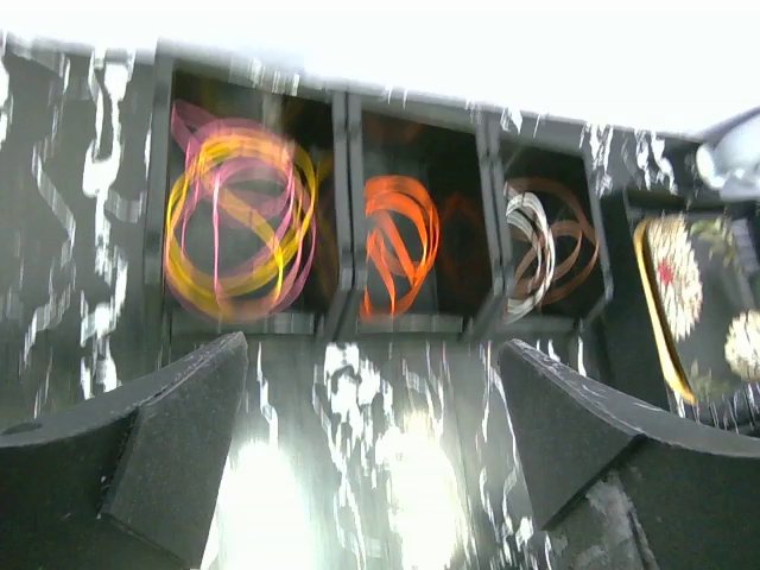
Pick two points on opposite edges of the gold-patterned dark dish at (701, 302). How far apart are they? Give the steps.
Physical size ≈ 20.1 cm
Edges: (681, 214), (722, 393)
Size in pixels = √((722 - 681)² + (393 - 214)²) = 184 px
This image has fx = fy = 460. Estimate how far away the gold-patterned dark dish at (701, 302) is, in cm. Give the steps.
Depth = focal length × physical size / size in pixels = 460 × 20.1 / 184 = 50.2 cm
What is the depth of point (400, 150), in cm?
39.5
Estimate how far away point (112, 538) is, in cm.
7.5
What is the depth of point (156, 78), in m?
0.266
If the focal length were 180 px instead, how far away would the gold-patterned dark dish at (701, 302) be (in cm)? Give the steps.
Depth = focal length × physical size / size in pixels = 180 × 20.1 / 184 = 19.7 cm
